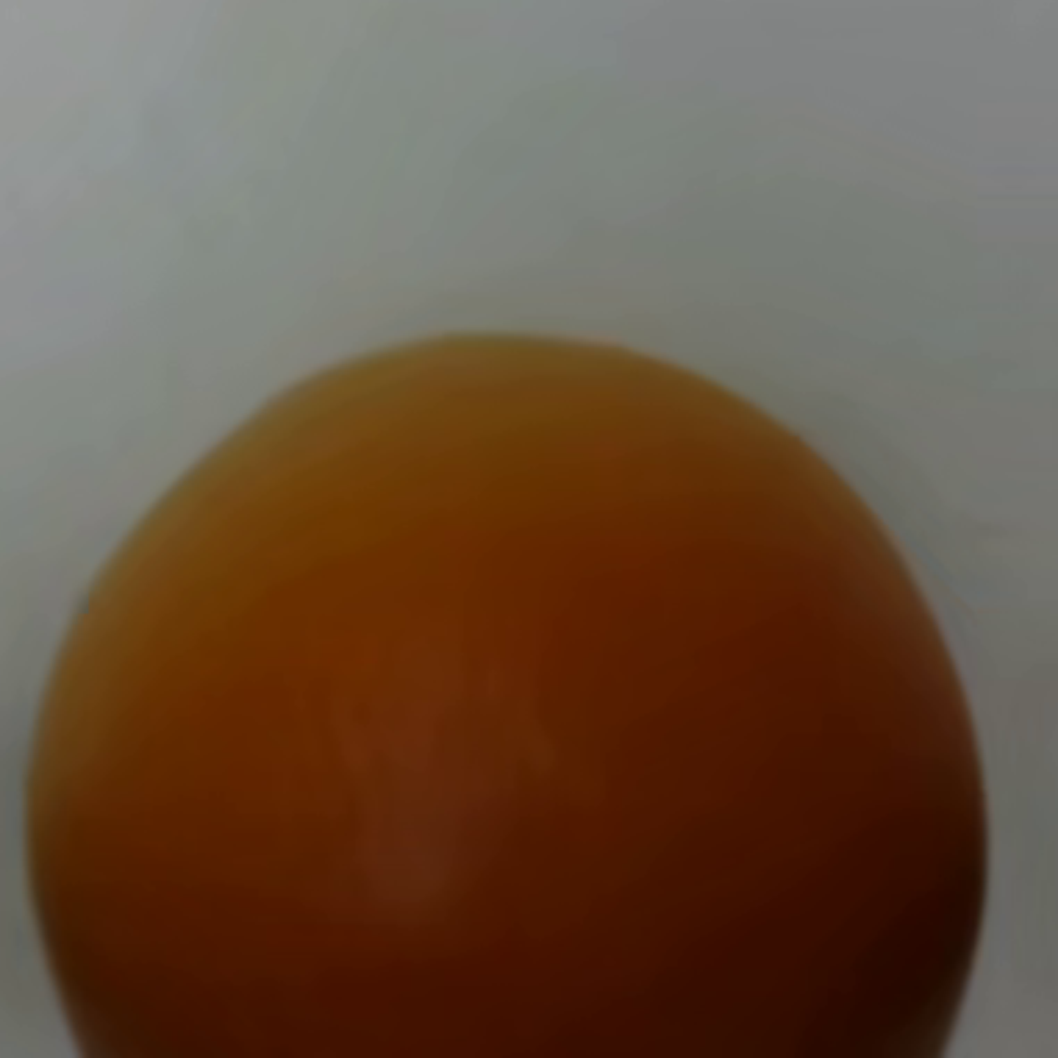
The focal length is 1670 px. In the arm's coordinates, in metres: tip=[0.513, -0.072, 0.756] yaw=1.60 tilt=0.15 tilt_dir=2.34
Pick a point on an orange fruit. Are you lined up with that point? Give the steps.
Orange fruit: at (487, 670)
Going straight down, the gripper lands at: (507, 832)
Error right in the image ≈ -0.004 m
Error up in the image ≈ 0.021 m
Image right, in the arm's axes = (cos(yaw), sin(yaw)) = (cos(1.60), sin(1.60)) = (-0.029, 1.000)
Image up, in the arm's axes = (-sin(yaw), cos(yaw)) = (-1.000, -0.029)
Move = error right × image right + error up × image up = -0.004 × (-0.029, 1.000) + 0.021 × (-1.000, -0.029) = (-0.021, -0.005) m
Target = tip + move = (0.513, -0.072) + (-0.021, -0.005) = (0.492, -0.077) m
Distance to move = √((-0.021)² + (-0.005)²) = 0.022 m
Lined up (within 0.02 m)? 0.022 ≥ 0.02, so no
